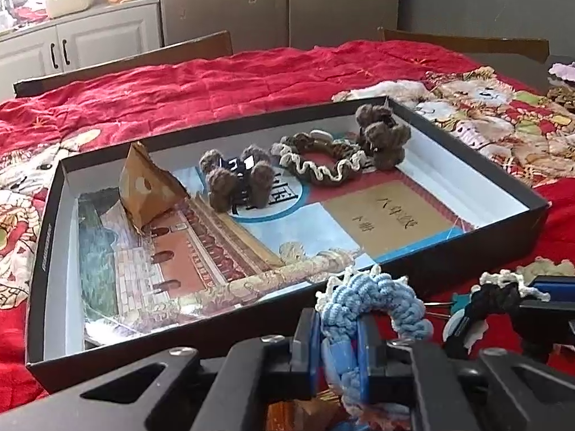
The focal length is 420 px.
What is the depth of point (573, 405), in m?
0.065
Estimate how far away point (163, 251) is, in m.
0.264
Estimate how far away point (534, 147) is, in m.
0.427
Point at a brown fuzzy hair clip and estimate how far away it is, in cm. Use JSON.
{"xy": [242, 179], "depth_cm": 30.0}
